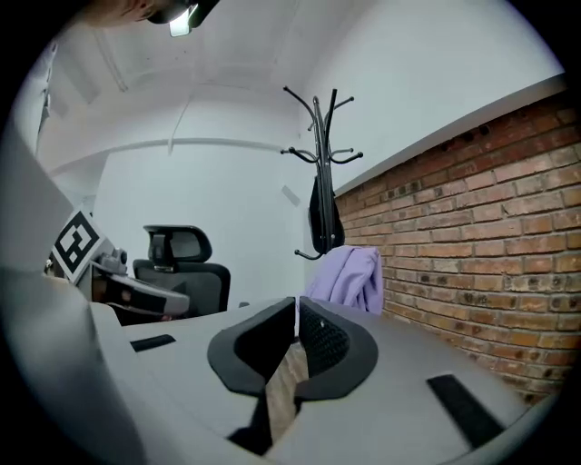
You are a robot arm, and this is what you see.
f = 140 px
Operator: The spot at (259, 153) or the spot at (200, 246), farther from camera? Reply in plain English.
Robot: the spot at (259, 153)
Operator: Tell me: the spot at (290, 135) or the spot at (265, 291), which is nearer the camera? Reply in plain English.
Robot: That's the spot at (265, 291).
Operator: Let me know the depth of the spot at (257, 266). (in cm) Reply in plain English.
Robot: It's about 118 centimetres away.
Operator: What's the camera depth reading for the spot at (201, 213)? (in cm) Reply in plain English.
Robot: Depth: 108 centimetres.
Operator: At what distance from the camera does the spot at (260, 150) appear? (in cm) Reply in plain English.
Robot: That's 133 centimetres.
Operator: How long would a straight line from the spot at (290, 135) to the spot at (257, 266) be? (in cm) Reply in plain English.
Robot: About 149 centimetres.
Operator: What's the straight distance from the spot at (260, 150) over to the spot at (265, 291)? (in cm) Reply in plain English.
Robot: About 144 centimetres apart.
